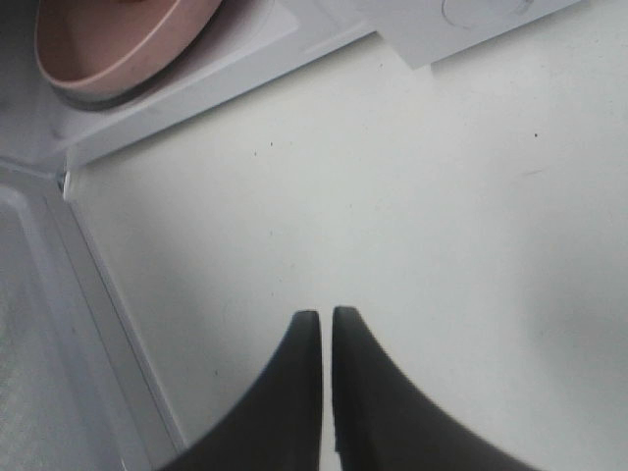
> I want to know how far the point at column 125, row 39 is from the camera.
33.3 centimetres.
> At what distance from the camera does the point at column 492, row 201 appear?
22.3 centimetres.
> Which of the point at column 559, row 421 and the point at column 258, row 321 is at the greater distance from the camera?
The point at column 258, row 321.
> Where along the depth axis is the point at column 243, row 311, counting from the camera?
28.7 centimetres.
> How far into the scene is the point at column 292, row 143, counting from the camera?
30.0 centimetres.
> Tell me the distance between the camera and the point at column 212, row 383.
28.7 centimetres.
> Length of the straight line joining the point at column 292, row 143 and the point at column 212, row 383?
15.0 centimetres.
